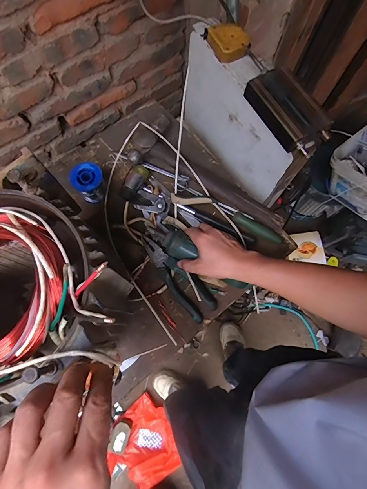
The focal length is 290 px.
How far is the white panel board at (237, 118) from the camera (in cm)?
68.3
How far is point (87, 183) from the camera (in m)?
0.580
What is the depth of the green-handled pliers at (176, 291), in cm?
56.7
